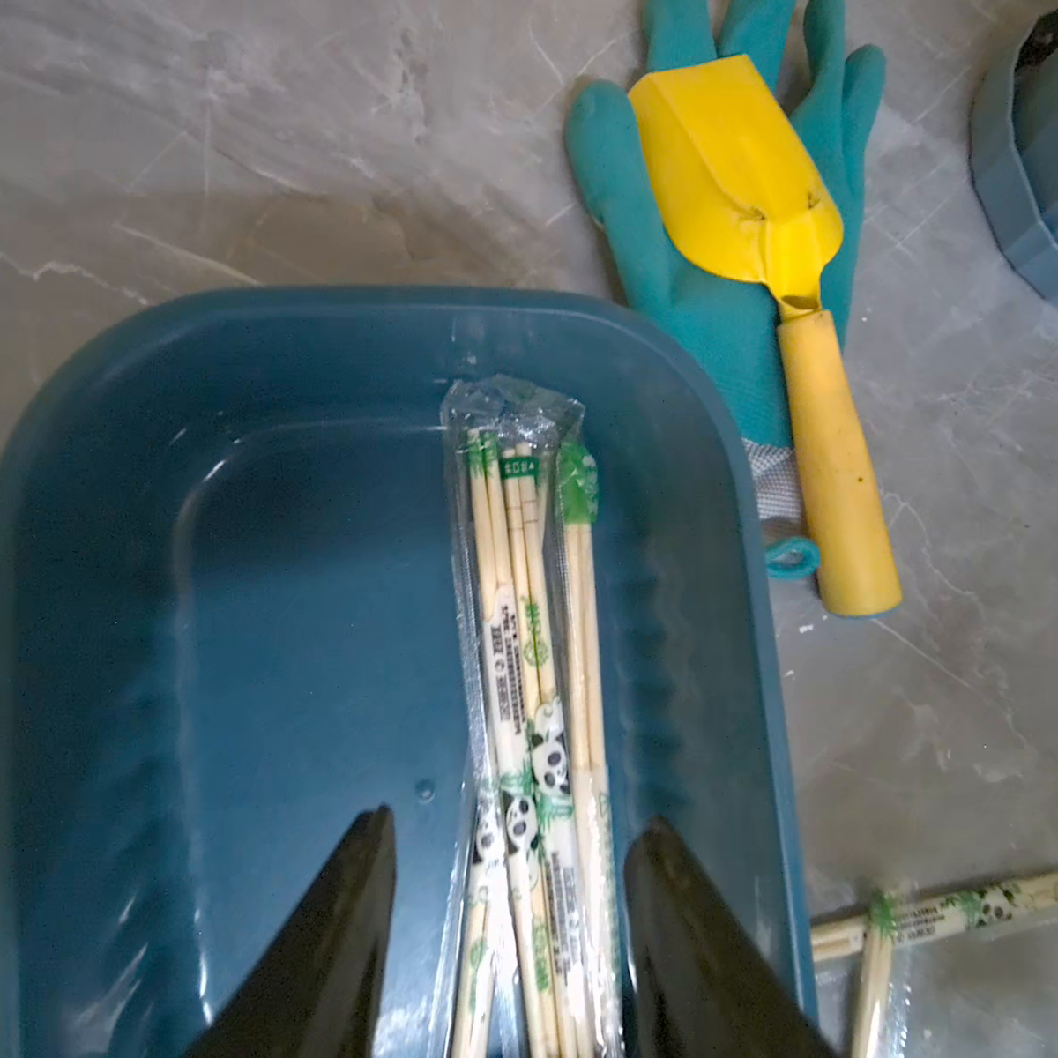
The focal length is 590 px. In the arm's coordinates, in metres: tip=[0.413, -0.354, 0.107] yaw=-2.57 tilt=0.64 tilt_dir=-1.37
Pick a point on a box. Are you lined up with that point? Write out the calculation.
Box: pixel (90, 642)
Spot straight below the gripper: (424, 725)
Error right in the picture: about -0.080 m
Error up in the picture: about 0.029 m
Picture right, in the arm's axes = (cos(yaw), sin(yaw)) = (cos(-2.57), sin(-2.57)) = (-0.841, -0.541)
Picture up, in the arm's axes = (-sin(yaw), cos(yaw)) = (0.541, -0.841)
Move = error right * picture right + error up * picture up = -0.080 * (-0.841, -0.541) + 0.029 * (0.541, -0.841) = (0.083, 0.019) m
Target = tip + move = (0.413, -0.354) + (0.083, 0.019) = (0.496, -0.335) m
Distance to move = sqrt(0.083^2 + 0.019^2) = 0.085 m
Lined up (within 0.02 m)? 0.085 >= 0.02, so no
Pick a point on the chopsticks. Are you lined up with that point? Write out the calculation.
Chopsticks: pixel (531, 596)
Spot straight below the gripper: (424, 725)
Error right in the picture: about 0.032 m
Error up in the picture: about 0.037 m
Picture right, in the arm's axes = (cos(yaw), sin(yaw)) = (cos(-2.57), sin(-2.57)) = (-0.841, -0.541)
Picture up, in the arm's axes = (-sin(yaw), cos(yaw)) = (0.541, -0.841)
Move = error right * picture right + error up * picture up = 0.032 * (-0.841, -0.541) + 0.037 * (0.541, -0.841) = (-0.007, -0.048) m
Target = tip + move = (0.413, -0.354) + (-0.007, -0.048) = (0.406, -0.402) m
Distance to move = sqrt((-0.007)^2 + (-0.048)^2) = 0.049 m
Lined up (within 0.02 m)? 0.049 >= 0.02, so no
